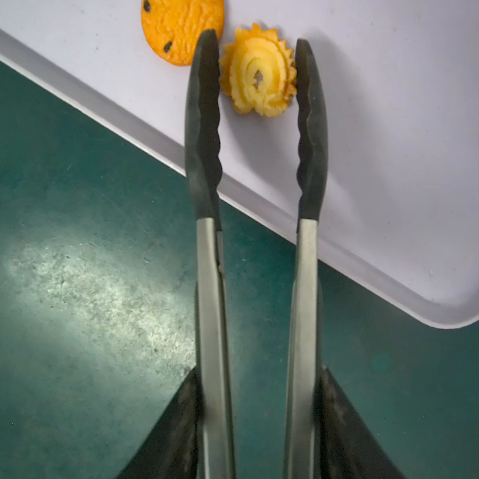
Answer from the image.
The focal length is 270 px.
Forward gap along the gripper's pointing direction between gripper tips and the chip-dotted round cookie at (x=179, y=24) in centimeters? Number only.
9.9
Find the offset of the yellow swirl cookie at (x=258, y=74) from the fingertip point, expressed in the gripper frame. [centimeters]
right by 0.0, up by 9.4, forward by 9.2
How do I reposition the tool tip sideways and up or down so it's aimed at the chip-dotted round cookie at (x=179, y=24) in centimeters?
left by 4.0, up by 11.5
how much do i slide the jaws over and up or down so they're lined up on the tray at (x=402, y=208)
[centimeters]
right by 8.6, up by 2.8
